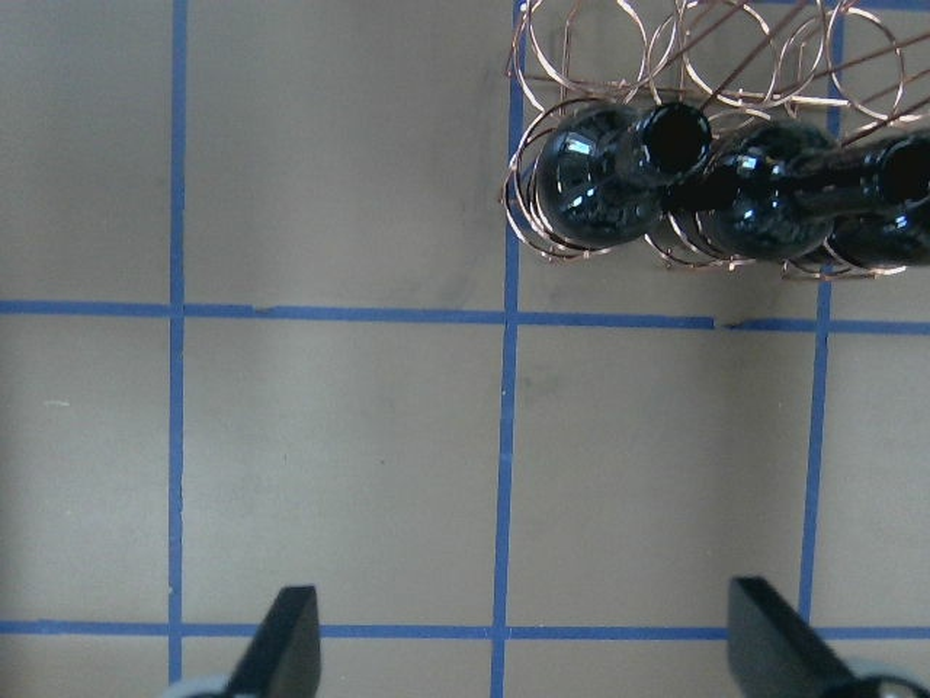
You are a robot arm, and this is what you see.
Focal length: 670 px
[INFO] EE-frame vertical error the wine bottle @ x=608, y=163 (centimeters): 13.1 up
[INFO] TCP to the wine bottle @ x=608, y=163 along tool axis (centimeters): 17.2
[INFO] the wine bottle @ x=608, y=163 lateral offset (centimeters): 5.4 right
